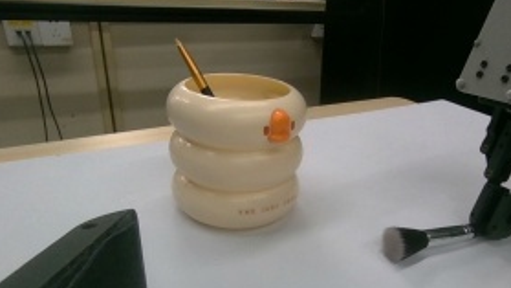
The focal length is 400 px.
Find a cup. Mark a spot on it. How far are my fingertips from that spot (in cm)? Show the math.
Where the fingertips would meet: at (331, 219), depth ≈ 11.2 cm
Cup: at (237, 145), depth ≈ 26.4 cm
Ahead = object depth - fingertip depth = 26.4 - 11.2 = 15.2 cm
Right of the fingertips ≈ -4.8 cm
Down from the fingertips ≈ -4.0 cm
Straight-line distance = sqrt(ahead^2 + right^2 + down^2) = sqrt(15.2^2 + (-4.8)^2 + (-4.0)^2) = 16.4 cm
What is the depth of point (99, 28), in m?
1.286
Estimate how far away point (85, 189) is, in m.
0.335
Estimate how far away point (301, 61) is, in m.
1.862
